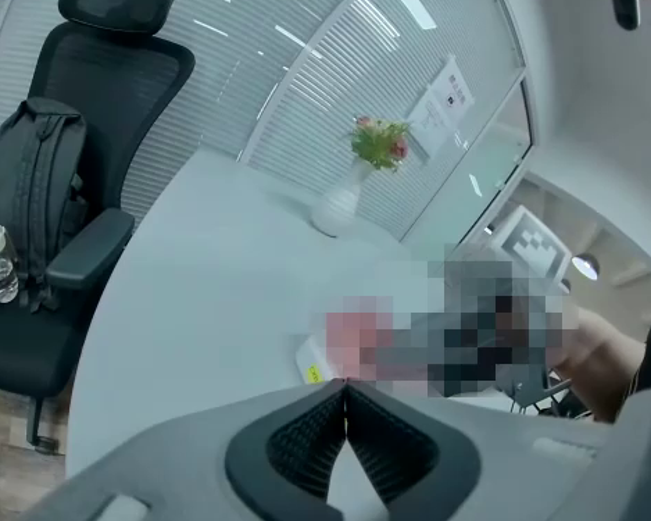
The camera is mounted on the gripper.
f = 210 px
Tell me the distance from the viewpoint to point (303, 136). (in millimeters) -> around 786 mm
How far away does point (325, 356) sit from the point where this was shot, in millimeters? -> around 162 mm
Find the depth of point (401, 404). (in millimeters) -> around 69 mm
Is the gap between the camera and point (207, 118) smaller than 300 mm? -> no
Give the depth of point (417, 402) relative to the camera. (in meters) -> around 0.070 m
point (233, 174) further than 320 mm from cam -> yes
